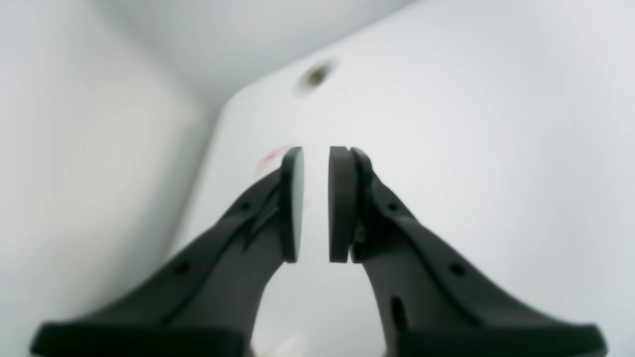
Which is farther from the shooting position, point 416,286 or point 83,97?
point 83,97

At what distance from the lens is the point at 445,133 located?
35.0 centimetres

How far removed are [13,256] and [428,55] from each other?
0.761 metres

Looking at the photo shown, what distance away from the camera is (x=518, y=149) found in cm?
29.6

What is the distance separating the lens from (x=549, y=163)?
0.899 feet

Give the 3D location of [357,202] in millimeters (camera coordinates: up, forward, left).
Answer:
(-7, 92, -12)

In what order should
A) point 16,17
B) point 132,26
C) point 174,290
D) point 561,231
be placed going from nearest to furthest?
point 174,290
point 561,231
point 16,17
point 132,26

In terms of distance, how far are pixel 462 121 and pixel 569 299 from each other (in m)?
0.220

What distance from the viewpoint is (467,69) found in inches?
15.24

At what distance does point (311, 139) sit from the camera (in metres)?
0.456

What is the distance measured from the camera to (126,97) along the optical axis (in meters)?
0.612

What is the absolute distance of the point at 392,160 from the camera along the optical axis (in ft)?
1.193

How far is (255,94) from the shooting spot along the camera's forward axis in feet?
2.093

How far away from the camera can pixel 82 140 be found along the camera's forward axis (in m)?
0.530

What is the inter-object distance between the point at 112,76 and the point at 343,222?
2.398 ft

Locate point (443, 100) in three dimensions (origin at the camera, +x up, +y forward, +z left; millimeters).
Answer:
(114, 378, -170)

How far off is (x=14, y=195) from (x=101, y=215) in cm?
13.2

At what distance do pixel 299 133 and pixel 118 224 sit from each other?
44.3cm

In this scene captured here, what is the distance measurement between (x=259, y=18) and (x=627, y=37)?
1.931 ft

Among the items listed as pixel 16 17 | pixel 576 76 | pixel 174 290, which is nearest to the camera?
pixel 174 290

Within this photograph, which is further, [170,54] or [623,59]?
[170,54]

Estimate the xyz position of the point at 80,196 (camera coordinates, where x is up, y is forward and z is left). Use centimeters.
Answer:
(-2.9, 52.6, 47.9)
